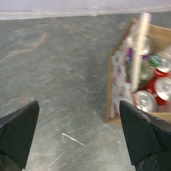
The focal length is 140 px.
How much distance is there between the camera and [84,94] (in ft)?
1.298

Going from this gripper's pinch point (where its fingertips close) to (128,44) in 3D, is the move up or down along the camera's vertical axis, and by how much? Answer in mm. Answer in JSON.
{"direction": "up", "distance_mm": 104}

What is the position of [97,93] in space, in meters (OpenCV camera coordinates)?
(0.035, 0.022, 0.403)

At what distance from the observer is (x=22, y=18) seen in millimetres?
432

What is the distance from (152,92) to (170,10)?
43.5 cm

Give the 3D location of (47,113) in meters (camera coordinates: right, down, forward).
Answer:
(-0.099, 0.074, 0.364)

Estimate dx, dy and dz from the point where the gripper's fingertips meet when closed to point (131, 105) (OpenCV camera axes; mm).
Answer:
(50, -1, -22)

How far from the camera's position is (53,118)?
1.189 ft

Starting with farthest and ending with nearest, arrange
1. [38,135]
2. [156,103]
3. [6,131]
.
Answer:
[38,135] > [156,103] > [6,131]

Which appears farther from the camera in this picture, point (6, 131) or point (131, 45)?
point (131, 45)

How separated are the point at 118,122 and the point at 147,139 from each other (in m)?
0.298

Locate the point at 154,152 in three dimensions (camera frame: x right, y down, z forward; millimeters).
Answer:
(39, 38, 79)

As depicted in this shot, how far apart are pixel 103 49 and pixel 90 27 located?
0.297 ft

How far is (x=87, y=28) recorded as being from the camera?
463 millimetres

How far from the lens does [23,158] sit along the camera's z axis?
0.346 feet

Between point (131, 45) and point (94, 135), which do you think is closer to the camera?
point (131, 45)

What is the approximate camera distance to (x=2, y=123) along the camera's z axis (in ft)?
0.278

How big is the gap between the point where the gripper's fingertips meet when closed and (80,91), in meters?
0.247

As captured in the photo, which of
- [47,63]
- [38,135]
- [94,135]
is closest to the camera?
[38,135]

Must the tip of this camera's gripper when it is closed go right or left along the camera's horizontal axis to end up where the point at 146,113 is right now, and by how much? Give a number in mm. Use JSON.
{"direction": "right", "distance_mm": 55}

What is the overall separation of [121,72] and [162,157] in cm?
24.3

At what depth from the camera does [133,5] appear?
19.55 inches

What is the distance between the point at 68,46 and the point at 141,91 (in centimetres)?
25.4

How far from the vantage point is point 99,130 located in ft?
1.225

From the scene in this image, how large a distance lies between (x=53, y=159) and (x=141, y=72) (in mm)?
290

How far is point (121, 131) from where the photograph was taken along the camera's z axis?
382 millimetres
